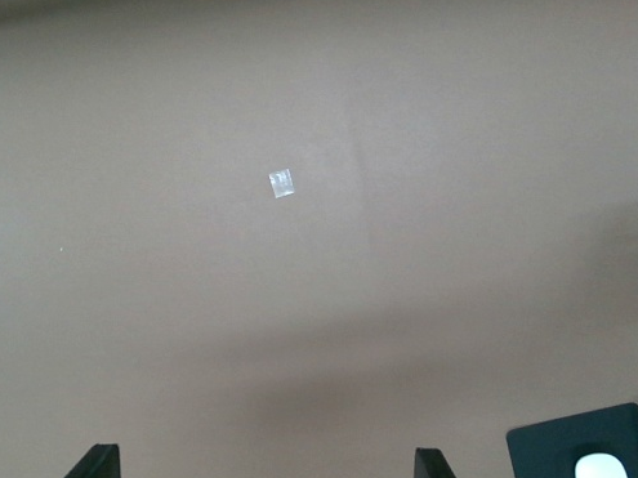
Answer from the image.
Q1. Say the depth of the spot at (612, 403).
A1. 60 cm

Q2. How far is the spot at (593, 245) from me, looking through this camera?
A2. 60 cm

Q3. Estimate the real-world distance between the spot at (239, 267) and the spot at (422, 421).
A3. 30 cm

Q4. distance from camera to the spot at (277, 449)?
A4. 61 cm

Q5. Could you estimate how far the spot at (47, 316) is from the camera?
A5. 61 cm

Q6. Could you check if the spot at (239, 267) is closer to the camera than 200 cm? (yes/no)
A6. yes

